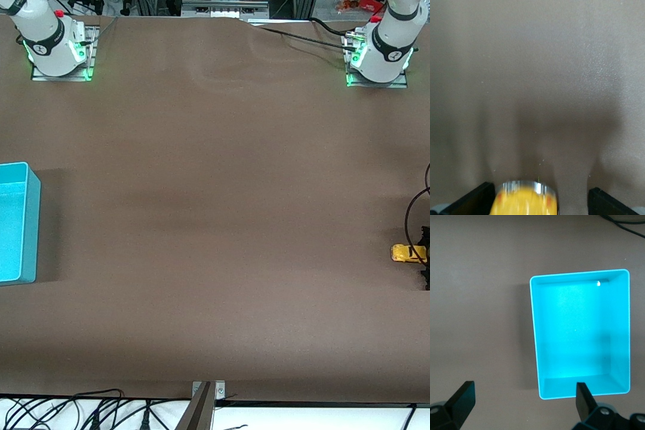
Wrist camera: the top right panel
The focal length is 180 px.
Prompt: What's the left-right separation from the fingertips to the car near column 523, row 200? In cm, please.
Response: 0.9 cm to the left

